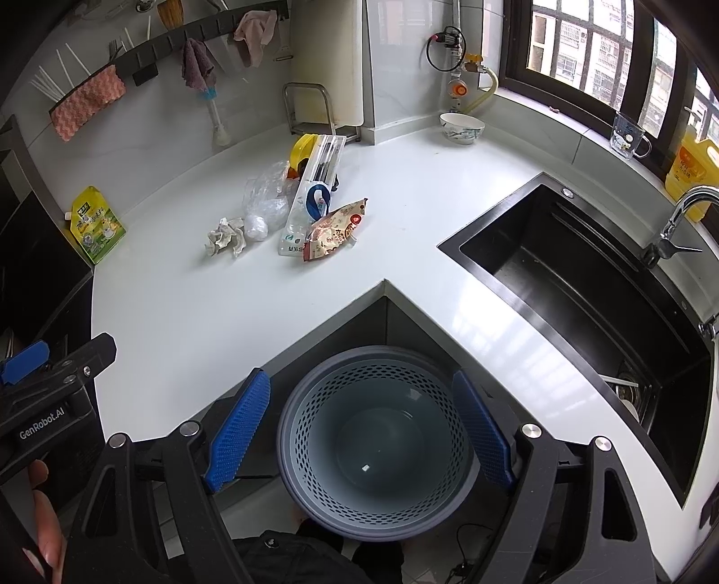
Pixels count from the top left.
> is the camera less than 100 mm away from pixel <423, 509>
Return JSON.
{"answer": false}
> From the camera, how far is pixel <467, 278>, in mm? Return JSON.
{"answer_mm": 350}
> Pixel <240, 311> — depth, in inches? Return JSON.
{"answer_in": 13.5}
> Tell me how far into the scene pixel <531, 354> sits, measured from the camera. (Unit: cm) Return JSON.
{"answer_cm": 28.3}
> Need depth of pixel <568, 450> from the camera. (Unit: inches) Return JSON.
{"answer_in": 2.5}
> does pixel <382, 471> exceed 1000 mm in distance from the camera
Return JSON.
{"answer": false}
